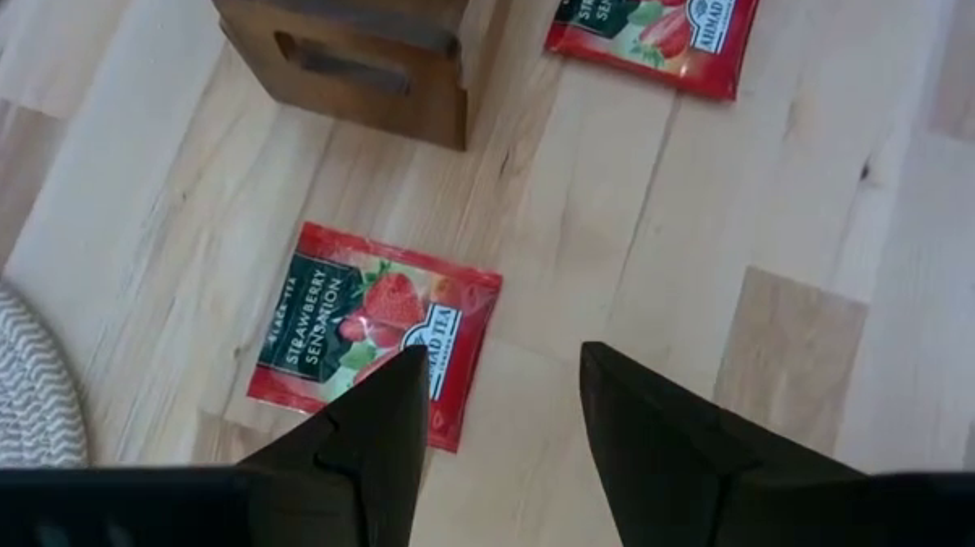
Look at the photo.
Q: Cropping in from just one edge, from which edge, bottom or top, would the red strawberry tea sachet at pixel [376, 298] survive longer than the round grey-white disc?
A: bottom
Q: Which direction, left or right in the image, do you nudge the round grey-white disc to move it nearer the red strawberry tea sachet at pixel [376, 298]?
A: right
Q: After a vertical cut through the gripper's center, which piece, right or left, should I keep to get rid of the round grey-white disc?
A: right
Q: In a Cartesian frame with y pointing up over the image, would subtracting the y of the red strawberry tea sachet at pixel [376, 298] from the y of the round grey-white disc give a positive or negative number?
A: negative
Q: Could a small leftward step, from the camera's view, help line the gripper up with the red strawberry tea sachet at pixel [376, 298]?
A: yes
